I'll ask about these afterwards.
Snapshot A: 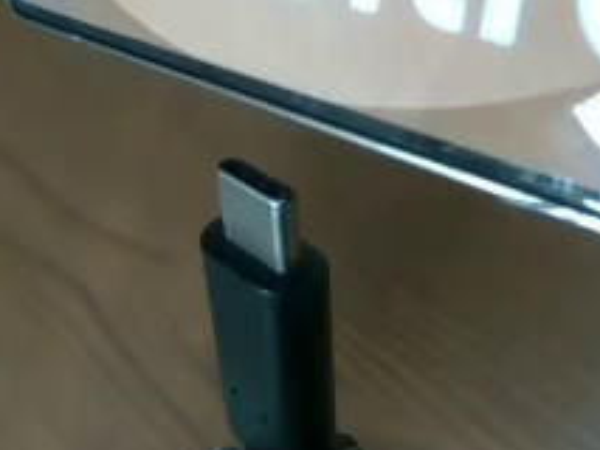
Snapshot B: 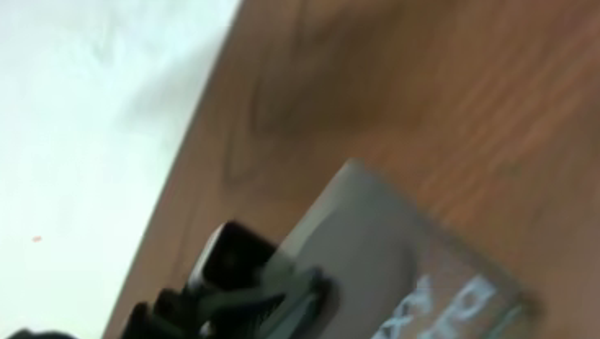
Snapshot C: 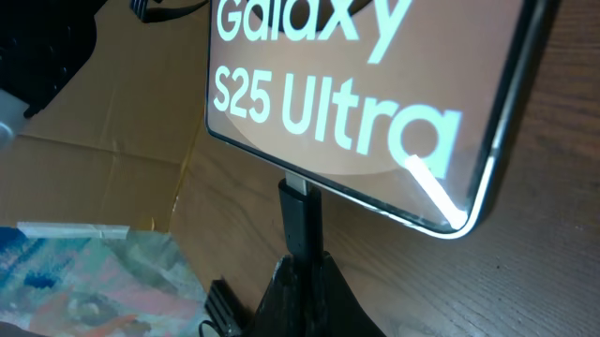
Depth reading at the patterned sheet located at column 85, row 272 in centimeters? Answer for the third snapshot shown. 82.5cm
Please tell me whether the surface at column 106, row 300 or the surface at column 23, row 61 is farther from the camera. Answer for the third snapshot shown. the surface at column 106, row 300
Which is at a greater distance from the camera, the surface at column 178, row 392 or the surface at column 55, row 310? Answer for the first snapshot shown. the surface at column 55, row 310
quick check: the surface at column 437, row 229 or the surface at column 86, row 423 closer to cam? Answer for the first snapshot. the surface at column 437, row 229
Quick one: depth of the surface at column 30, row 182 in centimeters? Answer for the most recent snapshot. 69.6cm
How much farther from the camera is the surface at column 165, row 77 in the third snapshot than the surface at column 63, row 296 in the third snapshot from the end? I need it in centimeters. 16.7cm
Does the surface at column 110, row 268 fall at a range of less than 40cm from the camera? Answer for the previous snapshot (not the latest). nope
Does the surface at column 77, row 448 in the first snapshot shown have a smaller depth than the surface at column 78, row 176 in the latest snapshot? yep
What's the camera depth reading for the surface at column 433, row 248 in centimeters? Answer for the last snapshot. 31.1cm
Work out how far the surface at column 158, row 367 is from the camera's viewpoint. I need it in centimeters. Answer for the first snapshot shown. 53.0cm
